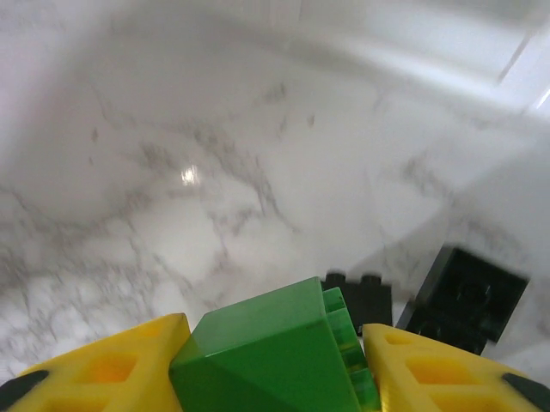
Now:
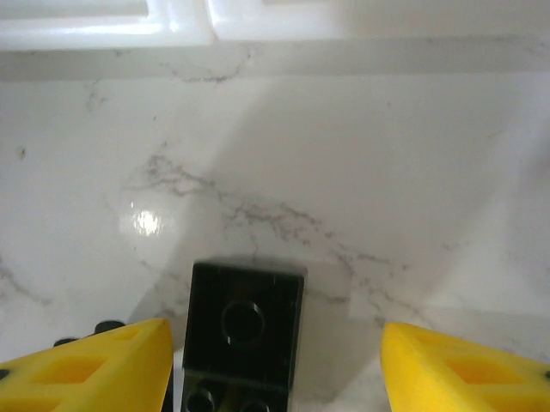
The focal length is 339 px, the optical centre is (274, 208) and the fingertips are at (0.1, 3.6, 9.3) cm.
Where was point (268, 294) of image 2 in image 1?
[500, 282]
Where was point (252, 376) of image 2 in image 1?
[468, 326]
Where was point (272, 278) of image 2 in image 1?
[506, 274]
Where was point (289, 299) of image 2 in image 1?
[514, 288]
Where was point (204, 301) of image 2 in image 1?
[453, 271]
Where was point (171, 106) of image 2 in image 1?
[438, 130]
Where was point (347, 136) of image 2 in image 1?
out of view
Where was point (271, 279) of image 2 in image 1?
[506, 275]
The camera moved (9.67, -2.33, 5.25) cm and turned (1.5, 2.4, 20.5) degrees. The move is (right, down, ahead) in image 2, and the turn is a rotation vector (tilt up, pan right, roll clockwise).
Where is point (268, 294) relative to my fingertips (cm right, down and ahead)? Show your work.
Match in image 1: (500, 282)
Lens distortion: small
With the camera's turn undone = (500, 282) rotated by (-1.5, -2.4, -20.5) degrees = (494, 209)
Parallax in x = 494 - 268 = 226 px
Pixels from centre = 494 - 274 = 220 px
Depth = (focal length * move right - pixels from centre * move ahead) / parallax = (339 * 9.67 - 220 * 5.25) / 226 = (3278.13 - 1155) / 226 = 2123.13 / 226 = 9.4 cm
Right of the camera = (x - centre x) * depth / focal length = (268 - 274) * 9.4 / 339 = -0.2 cm
Down from the camera = (y - centre y) * depth / focal length = (294 - 208) * 9.4 / 339 = 2.4 cm
From the fingertips = (right, down, depth) - fingertips = (-0.2, 2.4, 9.4) - (0.1, 3.6, 9.3) = (-0.3, -1.2, 0.1) cm
Between the fingers? maybe
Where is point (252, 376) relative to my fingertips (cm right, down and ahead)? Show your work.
Match in image 1: (468, 326)
Lens distortion: small
With the camera's turn undone = (468, 326) rotated by (-1.5, -2.4, -20.5) degrees = (481, 261)
Parallax in x = 481 - 252 = 229 px
Pixels from centre = 481 - 274 = 207 px
Depth = (focal length * move right - pixels from centre * move ahead) / parallax = (339 * 9.67 - 207 * 5.25) / 229 = (3278.13 - 1086.75) / 229 = 2191.38 / 229 = 9.6 cm
Right of the camera = (x - centre x) * depth / focal length = (252 - 274) * 9.6 / 339 = -0.6 cm
Down from the camera = (y - centre y) * depth / focal length = (376 - 208) * 9.6 / 339 = 4.8 cm
From the fingertips = (right, down, depth) - fingertips = (-0.6, 4.8, 9.6) - (0.1, 3.6, 9.3) = (-0.7, 1.2, 0.3) cm
Between the fingers? maybe
